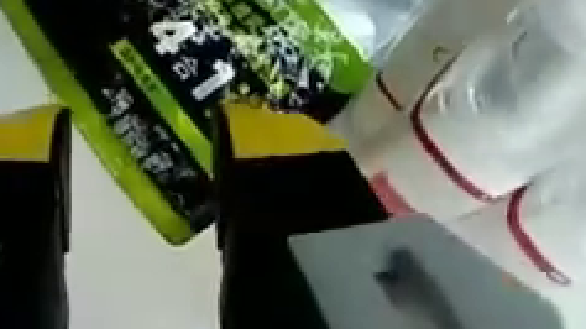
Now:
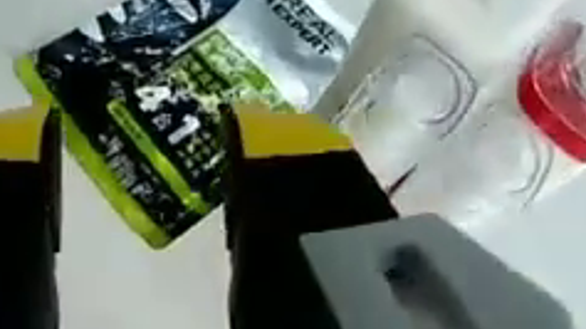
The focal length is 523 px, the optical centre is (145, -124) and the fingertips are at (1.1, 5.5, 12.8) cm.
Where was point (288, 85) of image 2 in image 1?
[348, 19]
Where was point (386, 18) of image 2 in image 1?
out of view
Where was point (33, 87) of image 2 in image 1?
[21, 25]
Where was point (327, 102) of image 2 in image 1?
[412, 44]
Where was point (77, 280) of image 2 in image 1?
[83, 271]
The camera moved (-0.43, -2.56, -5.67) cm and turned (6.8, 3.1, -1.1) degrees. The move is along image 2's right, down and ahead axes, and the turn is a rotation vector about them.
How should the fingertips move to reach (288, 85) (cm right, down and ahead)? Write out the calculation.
Same point in image 1: (348, 19)
Lens distortion: large, but it has little effect on this depth
Corrected for the turn = (348, 19) rotated by (-6.8, -3.1, 1.1) degrees = (320, 88)
Shift in x = 320 − 288 = 32 px
Pixels from centre = 320 − 145 = 175 px
Depth = (focal length × move right − pixels from centre × move ahead) / shift = (523 × (-0.43) − 175 × (-5.67)) / 32 = (-224.89 − (-992.25)) / 32 = 767.36 / 32 = 24.0 cm
Right of the camera ≈ 7.1 cm
Down from the camera ≈ 10.5 cm
Offset = (right, down, depth) − fingertips = (7.1, 10.5, 24.0) − (1.1, 5.5, 12.8) = (6.0, 5.0, 11.2) cm
Would the fingertips close on that exact spot? no
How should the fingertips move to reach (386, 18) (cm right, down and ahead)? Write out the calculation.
Same point in image 1: out of view, so can't triangulate
Depth by eye ≈ 13.7 cm
Right of the camera ≈ 7.1 cm
Down from the camera ≈ 4.2 cm
Offset = (right, down, depth) − fingertips = (7.1, 4.2, 13.7) − (1.1, 5.5, 12.8) = (6.0, -1.3, 0.9) cm
Would the fingertips close on that exact spot? no
